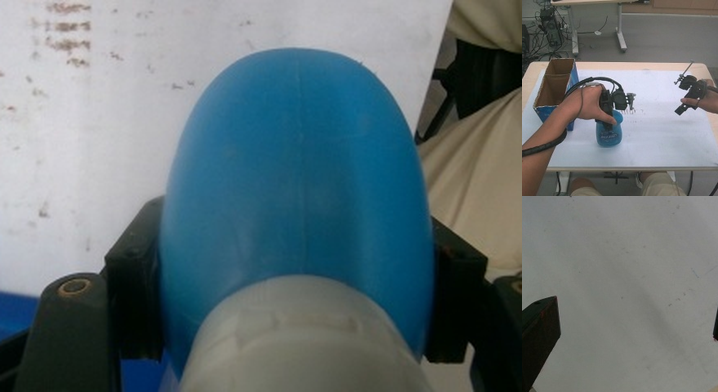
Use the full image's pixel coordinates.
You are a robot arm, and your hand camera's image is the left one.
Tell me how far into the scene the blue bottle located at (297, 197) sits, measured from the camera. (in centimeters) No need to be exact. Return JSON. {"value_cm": 7}
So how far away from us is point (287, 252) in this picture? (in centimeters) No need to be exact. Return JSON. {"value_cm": 7}
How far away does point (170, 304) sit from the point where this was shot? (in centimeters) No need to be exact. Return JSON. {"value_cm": 8}
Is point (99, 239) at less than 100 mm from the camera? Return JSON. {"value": false}
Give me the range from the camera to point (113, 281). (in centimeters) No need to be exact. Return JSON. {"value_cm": 7}
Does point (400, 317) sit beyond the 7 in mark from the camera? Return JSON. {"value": false}
